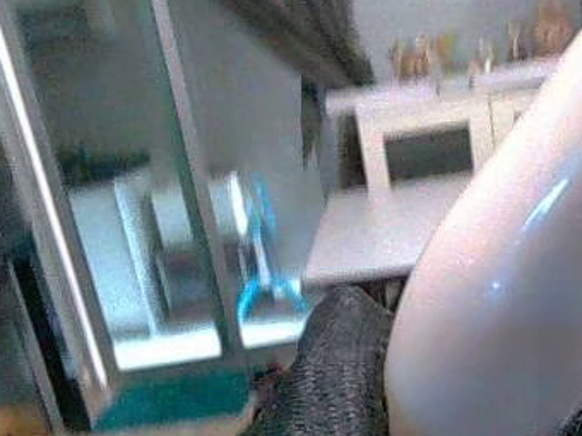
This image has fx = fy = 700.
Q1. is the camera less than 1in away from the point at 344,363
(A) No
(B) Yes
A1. (A)

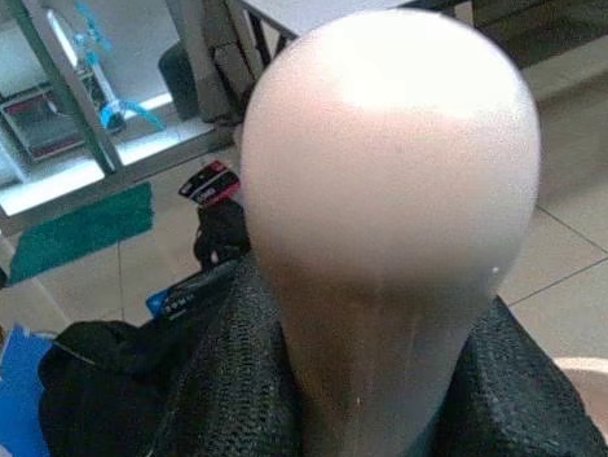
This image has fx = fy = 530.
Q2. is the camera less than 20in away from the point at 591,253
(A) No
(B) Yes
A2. (A)

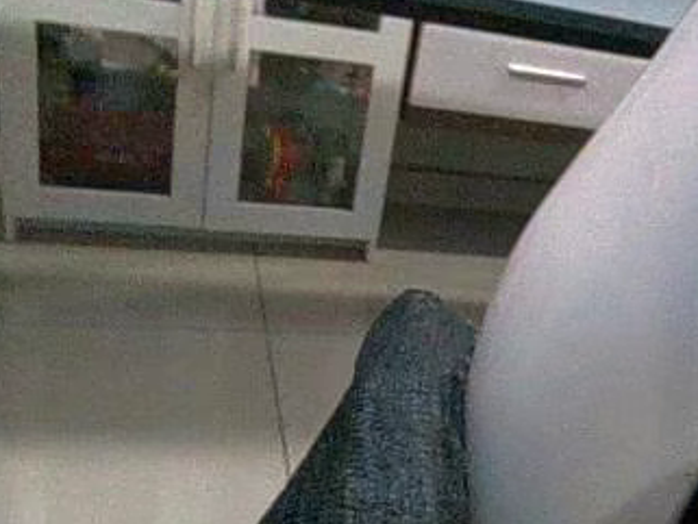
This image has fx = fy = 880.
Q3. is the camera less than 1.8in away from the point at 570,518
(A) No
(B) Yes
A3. (A)

